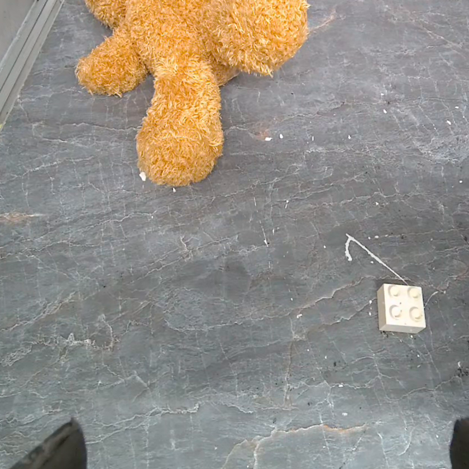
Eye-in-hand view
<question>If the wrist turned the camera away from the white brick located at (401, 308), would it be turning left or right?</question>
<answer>Left</answer>
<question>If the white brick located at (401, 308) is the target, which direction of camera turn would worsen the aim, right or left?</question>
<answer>Left</answer>
